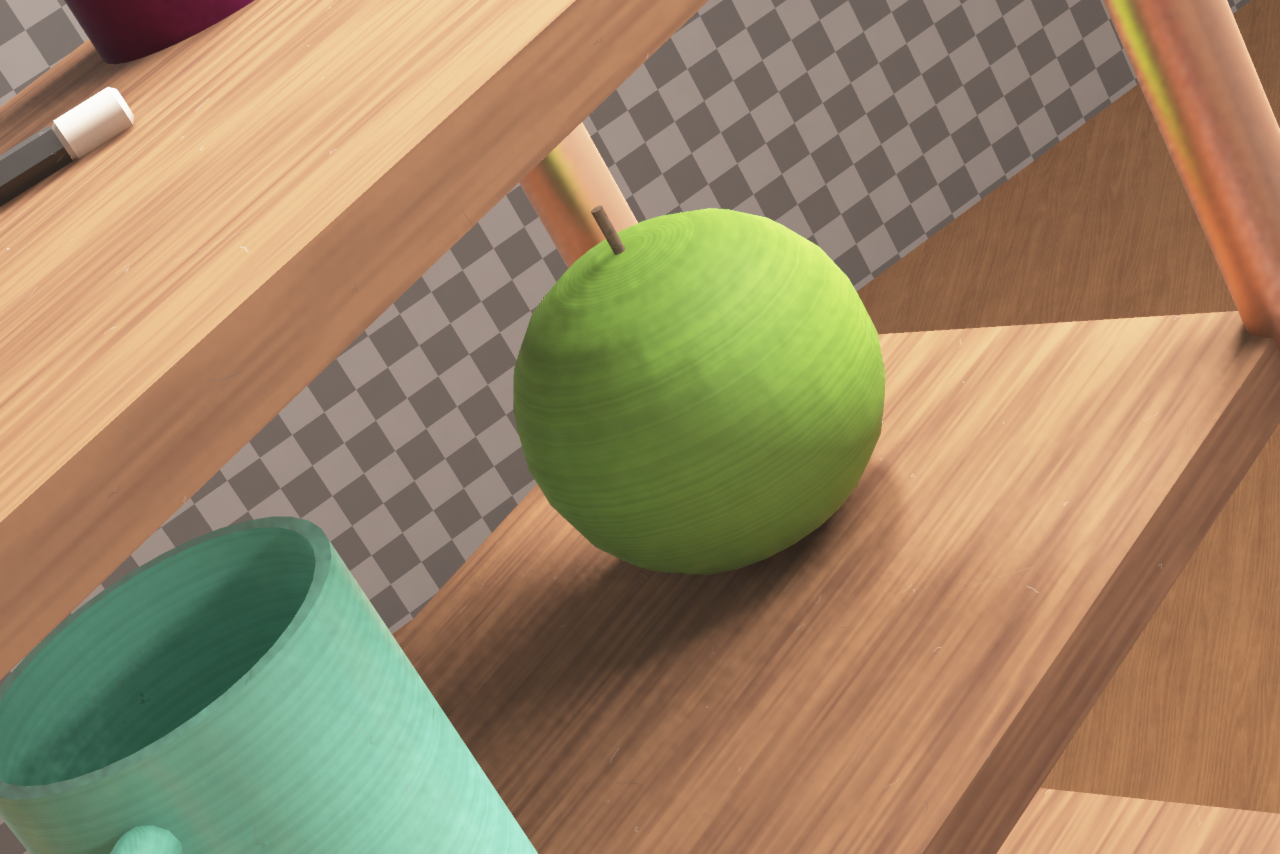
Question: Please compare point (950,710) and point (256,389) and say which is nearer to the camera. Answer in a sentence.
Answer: That's point (256,389).

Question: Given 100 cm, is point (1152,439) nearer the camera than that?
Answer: yes

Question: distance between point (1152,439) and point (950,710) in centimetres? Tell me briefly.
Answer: Roughly 7.7 cm.

